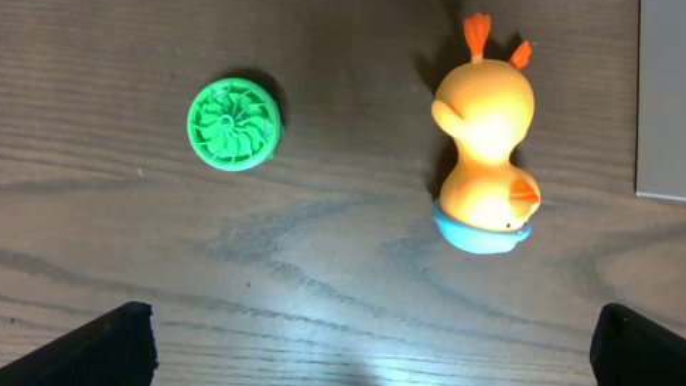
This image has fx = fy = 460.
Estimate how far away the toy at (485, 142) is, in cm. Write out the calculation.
Physical size ≈ 12.2 cm
Edge pixels: (483, 14), (487, 252)
Apparent size = √((487 - 483)² + (252 - 14)²) = 238 px
Distance = focal length · physical size / apparent size = 460 · 12.2 / 238 = 23.6 cm
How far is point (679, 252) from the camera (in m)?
0.28
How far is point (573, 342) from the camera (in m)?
0.28
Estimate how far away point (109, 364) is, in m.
0.08
